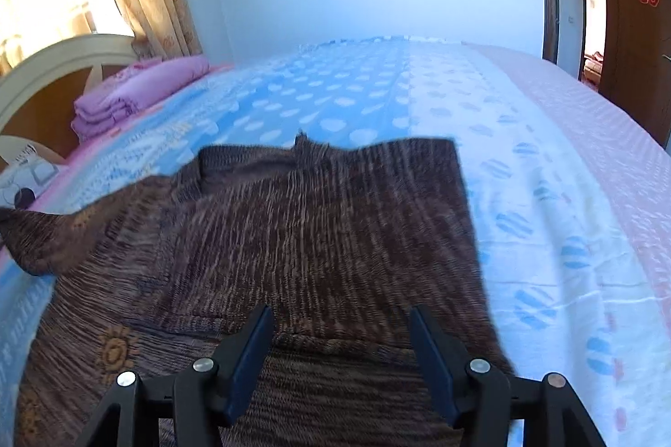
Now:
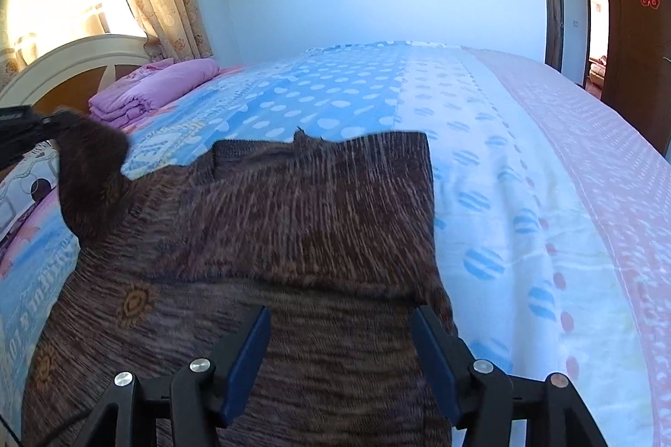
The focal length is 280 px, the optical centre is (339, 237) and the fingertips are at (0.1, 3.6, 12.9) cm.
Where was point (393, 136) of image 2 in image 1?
[418, 143]
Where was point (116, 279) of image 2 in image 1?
[93, 320]
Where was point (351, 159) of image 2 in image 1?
[369, 172]
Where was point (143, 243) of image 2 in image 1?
[121, 275]
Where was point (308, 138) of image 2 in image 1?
[313, 144]
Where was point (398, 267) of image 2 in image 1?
[448, 326]
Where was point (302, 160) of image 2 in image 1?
[307, 172]
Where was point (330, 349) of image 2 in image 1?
[367, 437]
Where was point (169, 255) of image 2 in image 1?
[149, 295]
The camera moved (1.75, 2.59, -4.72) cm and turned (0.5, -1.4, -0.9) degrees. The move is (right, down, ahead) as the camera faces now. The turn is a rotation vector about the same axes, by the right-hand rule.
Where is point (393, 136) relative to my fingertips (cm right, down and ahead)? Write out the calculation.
Match in image 1: (418, 143)
Lens distortion: small
Without the rotation = (418, 143) rotated by (-0.5, 1.4, 0.9) degrees = (427, 146)
Disparity in x = 427 - 393 = 34 px
Pixels from centre = 427 - 339 = 88 px
Depth = (focal length · move right - pixels from centre · move ahead) / disparity = (280 · 1.75 - 88 · (-4.72)) / 34 = (490 - (-415.36)) / 34 = 905.36 / 34 = 26.6 cm
Right of the camera ≈ 5.4 cm
Down from the camera ≈ -10.2 cm
From the fingertips = (right, down, depth) - fingertips = (5.4, -10.2, 26.6) - (0.1, 3.6, 12.9) = (5.3, -13.8, 13.7) cm
Would the fingertips close on that exact spot? no
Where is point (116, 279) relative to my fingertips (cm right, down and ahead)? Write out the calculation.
Match in image 1: (93, 320)
Lens distortion: too large to triangulate
Estimated depth ≈ 21.2 cm
Right of the camera ≈ -22.4 cm
Down from the camera ≈ 4.3 cm
From the fingertips = (right, down, depth) - fingertips = (-22.4, 4.3, 21.2) - (0.1, 3.6, 12.9) = (-22.5, 0.7, 8.3) cm
Would the fingertips close on that exact spot? no
